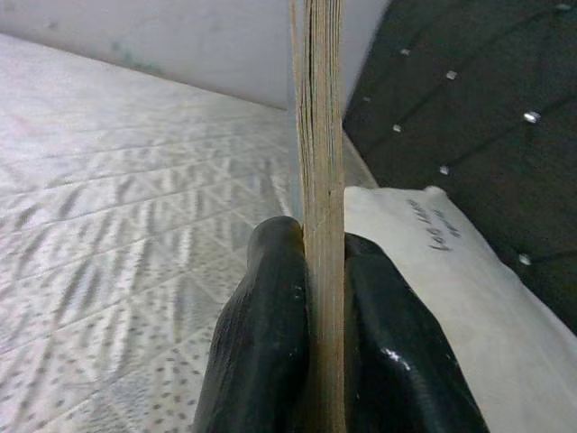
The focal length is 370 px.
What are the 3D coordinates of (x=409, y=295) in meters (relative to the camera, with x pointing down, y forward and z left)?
(0.015, 0.069, -0.022)

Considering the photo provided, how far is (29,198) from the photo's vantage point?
2.021 feet

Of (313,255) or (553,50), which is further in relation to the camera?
(553,50)

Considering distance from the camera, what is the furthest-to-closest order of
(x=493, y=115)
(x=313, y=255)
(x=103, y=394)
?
(x=493, y=115)
(x=103, y=394)
(x=313, y=255)

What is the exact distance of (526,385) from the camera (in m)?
0.388

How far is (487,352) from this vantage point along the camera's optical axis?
41.4cm

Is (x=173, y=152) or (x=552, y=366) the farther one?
(x=173, y=152)

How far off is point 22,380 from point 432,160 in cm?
84.4

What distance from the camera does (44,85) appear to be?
97.4 centimetres

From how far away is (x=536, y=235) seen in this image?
589mm

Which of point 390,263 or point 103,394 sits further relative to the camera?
point 103,394

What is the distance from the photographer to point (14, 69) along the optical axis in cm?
99.3

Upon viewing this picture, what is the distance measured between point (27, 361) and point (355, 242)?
47.6 cm

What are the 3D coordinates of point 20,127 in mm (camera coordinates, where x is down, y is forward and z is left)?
(-190, 781, 580)

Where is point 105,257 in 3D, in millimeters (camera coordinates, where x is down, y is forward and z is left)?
(63, 563, 288)

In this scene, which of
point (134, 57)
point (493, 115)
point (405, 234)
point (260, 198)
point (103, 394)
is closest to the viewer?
point (103, 394)

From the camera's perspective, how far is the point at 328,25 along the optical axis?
3.29 inches

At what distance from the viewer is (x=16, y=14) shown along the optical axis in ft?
3.844

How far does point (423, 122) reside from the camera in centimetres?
92.5

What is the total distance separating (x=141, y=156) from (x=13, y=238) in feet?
1.134

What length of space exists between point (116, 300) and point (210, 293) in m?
0.133

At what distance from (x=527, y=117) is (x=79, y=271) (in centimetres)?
77.2

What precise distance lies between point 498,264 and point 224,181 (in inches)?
22.83
